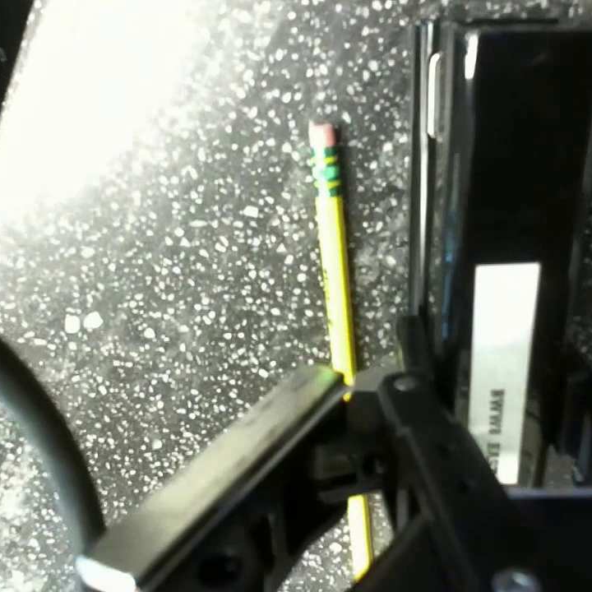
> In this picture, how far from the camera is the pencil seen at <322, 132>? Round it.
~16cm
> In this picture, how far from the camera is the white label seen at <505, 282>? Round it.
~12cm
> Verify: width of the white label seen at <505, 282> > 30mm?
No
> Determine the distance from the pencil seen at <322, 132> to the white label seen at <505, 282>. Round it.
~7cm
